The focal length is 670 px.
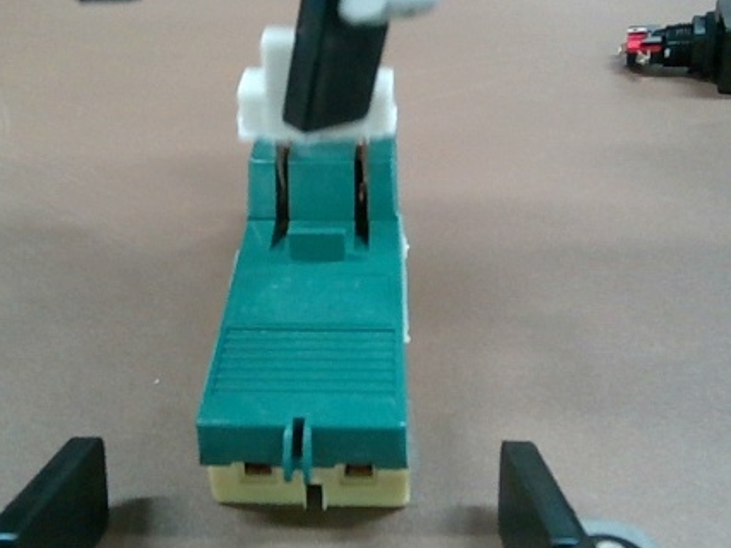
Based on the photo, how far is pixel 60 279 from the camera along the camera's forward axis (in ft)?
0.692

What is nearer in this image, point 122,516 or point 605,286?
point 122,516

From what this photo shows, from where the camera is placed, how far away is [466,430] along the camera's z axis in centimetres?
17.1

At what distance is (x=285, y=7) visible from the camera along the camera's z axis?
41.5cm

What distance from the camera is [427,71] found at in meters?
0.342

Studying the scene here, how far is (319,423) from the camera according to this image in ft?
0.444

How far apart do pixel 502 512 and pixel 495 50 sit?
0.282m

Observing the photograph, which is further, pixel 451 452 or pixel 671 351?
pixel 671 351

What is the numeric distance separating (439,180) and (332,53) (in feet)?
0.379

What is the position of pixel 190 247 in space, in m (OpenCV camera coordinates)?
(-0.060, -0.009, 0.226)

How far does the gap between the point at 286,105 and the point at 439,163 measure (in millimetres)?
120

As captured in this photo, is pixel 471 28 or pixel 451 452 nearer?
pixel 451 452

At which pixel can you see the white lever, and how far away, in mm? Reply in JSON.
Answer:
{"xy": [276, 89], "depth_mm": 166}

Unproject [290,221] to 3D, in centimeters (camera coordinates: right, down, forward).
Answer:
(-2.0, -1.4, 17.8)

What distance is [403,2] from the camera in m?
0.139

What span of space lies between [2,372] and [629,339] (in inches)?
6.99

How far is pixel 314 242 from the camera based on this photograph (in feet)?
0.557

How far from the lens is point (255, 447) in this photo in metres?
0.138
